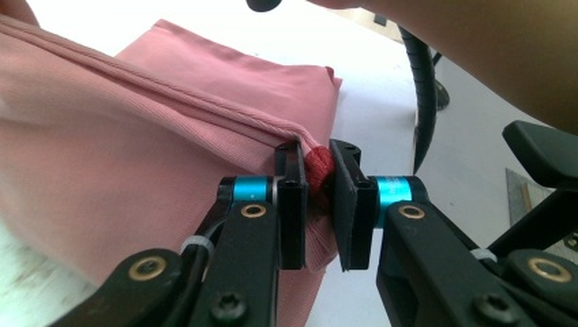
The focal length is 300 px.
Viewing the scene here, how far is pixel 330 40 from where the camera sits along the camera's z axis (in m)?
0.357

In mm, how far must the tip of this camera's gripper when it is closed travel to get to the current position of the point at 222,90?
143

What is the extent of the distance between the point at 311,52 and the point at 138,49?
0.178 meters

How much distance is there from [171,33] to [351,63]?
0.189 meters

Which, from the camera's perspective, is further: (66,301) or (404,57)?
(404,57)

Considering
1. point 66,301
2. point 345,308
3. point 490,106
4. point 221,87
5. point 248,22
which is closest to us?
point 66,301

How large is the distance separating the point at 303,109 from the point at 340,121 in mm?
46

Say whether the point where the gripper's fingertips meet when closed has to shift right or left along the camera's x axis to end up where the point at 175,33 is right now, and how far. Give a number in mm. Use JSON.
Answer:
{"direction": "left", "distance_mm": 113}

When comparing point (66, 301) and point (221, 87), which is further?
point (221, 87)

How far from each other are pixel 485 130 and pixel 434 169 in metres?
0.621

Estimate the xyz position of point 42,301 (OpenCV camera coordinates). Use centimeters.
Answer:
(-10.7, 6.1, 12.9)

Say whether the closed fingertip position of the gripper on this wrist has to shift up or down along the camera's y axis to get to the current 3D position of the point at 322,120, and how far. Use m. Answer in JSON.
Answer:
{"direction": "up", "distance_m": 0.041}

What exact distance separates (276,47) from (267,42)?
1.1 cm

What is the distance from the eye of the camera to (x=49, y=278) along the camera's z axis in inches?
5.11

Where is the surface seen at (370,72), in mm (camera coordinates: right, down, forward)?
(92, -100, 329)

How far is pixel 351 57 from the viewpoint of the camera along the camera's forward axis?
34.0cm

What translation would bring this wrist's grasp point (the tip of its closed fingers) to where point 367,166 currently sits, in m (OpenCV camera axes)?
(0.053, -0.003, 0.123)

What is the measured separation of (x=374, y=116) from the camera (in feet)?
0.917

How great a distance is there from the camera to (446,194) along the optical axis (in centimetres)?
121.8

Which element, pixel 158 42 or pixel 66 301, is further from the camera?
pixel 158 42

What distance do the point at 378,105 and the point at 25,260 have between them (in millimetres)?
282

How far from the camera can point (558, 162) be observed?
27.2 centimetres

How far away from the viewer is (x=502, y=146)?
5.186 feet

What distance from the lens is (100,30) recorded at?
10.40 inches

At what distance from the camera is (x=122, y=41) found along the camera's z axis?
0.262m

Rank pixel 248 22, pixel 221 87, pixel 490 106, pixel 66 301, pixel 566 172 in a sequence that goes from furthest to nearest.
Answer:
pixel 490 106, pixel 248 22, pixel 566 172, pixel 221 87, pixel 66 301

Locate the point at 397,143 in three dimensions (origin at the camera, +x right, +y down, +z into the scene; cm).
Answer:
(9.7, -1.7, 26.1)
